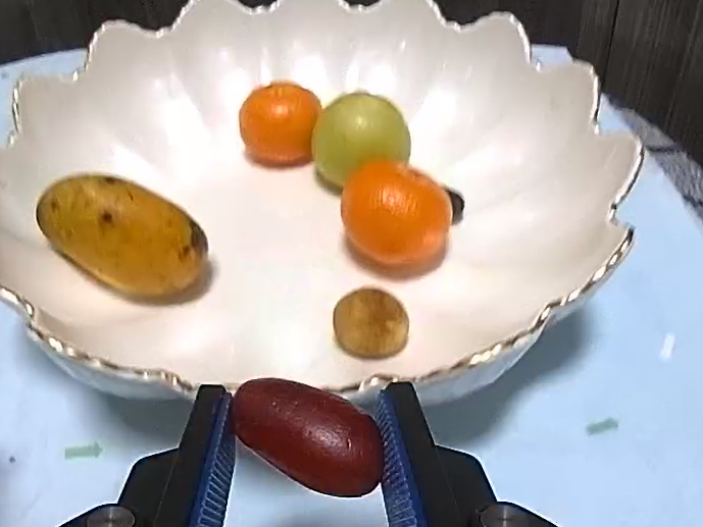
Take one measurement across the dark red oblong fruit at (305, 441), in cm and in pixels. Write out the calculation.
Actual size ≈ 1.8 cm
Endpoints: (288, 476), (330, 393)
Size in the image = √((330 - 288)² + (476 - 393)²) = 93 px
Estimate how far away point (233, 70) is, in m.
0.359
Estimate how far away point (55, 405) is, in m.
0.231
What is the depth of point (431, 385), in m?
0.164
